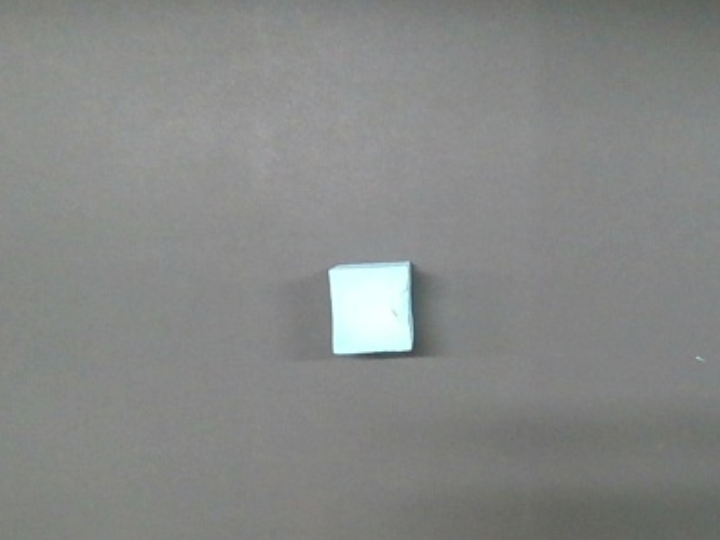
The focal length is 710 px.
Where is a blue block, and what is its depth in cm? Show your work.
Position in the image: (370, 296)
Endpoints: (369, 263), (373, 351)
Span in pixels = √((373 − 369)² + (351 − 263)²) = 88 px
True span ≈ 6.5 cm
Distance = focal length × true span / span in pixels = 710 × 6.5 / 88 = 52.4 cm
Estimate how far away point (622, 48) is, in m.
0.530
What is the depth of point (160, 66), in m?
0.539
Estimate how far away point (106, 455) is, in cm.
59.1
